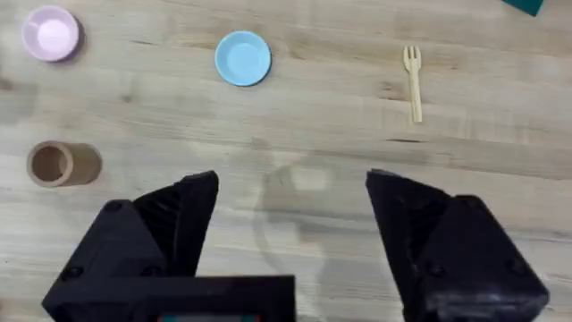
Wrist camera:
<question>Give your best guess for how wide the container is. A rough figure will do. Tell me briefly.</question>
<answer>Probably around 0.05 m.</answer>
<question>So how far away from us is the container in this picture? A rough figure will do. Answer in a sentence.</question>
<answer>The camera is 0.44 m from the container.</answer>
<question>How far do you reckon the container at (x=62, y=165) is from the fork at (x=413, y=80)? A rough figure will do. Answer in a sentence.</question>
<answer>My estimate is 0.51 m.</answer>
